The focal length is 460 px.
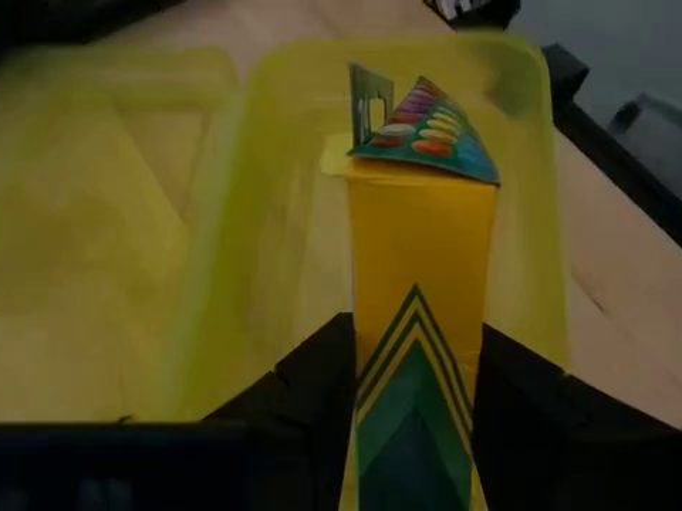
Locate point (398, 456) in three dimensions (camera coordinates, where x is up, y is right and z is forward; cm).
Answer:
(-3.6, 1.0, 8.1)

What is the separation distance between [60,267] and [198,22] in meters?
0.167

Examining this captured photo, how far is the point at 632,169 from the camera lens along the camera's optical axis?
0.761 ft

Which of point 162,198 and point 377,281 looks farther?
point 162,198

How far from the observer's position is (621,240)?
21.8 cm

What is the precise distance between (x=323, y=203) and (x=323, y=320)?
6.0 centimetres

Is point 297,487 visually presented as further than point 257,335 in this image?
No

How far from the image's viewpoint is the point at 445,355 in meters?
0.076

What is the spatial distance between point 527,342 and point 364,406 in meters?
0.141

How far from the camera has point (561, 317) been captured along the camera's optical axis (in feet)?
0.660

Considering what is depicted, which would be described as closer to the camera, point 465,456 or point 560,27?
point 465,456

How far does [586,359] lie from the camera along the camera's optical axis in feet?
0.643

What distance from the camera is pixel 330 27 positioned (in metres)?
0.281

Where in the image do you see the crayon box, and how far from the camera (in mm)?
(419, 270), 72 mm

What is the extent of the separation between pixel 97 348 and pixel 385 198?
0.608ft

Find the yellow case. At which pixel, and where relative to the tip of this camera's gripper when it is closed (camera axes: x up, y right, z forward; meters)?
(267,185), offset (0.056, -0.054, 0.128)

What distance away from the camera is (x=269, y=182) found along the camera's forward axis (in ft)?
0.779

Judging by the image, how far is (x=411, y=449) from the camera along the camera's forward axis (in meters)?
0.080

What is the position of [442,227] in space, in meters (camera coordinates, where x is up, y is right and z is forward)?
(0.004, 0.016, 0.070)
